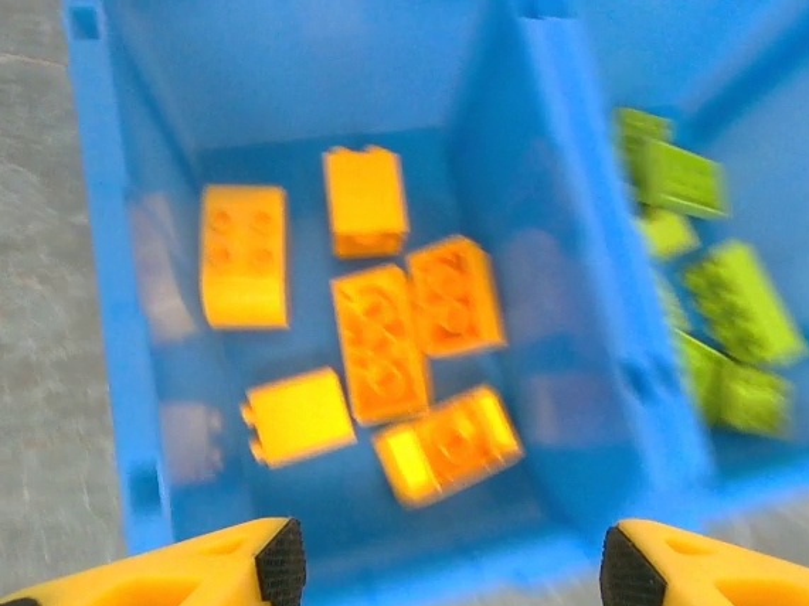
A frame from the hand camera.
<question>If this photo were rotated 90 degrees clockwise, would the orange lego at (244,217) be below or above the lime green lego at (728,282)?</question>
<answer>above</answer>
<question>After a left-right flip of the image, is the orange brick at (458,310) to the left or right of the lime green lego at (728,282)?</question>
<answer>right</answer>
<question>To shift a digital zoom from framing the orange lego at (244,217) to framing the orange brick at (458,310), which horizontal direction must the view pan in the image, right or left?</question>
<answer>right</answer>
